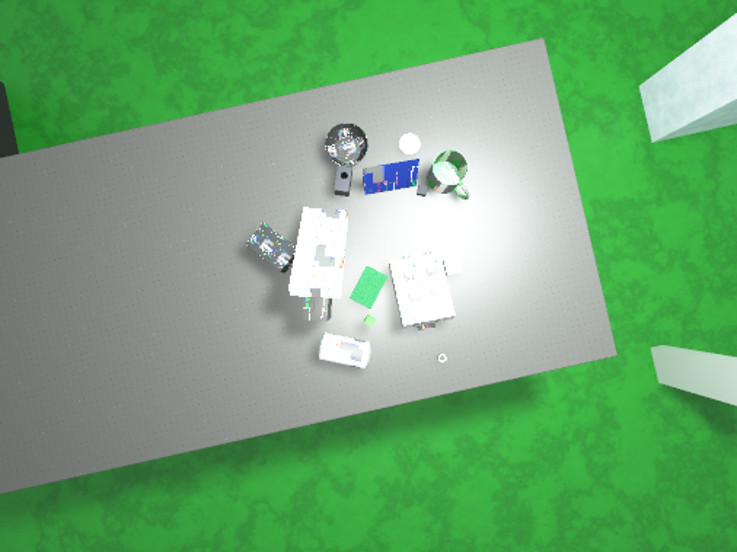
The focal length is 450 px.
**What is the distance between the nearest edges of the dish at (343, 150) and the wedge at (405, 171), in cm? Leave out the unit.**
3.4

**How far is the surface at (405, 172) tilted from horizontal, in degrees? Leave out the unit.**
72

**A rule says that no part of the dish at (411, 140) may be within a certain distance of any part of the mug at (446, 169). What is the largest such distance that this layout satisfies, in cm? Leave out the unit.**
5.2

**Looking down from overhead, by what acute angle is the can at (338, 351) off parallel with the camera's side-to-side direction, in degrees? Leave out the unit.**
12

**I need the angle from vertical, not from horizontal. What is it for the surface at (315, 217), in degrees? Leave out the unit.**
52

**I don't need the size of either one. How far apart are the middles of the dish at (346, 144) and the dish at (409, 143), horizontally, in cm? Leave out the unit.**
15.8

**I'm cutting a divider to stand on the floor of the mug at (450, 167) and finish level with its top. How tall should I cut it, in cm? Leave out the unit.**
8.8

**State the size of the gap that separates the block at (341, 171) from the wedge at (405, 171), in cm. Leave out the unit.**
2.8

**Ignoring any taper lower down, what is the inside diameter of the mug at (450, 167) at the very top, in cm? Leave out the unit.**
8.0

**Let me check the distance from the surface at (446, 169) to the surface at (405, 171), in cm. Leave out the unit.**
13.0

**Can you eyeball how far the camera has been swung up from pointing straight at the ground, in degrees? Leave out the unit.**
3

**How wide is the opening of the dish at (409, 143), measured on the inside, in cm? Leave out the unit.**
4.4

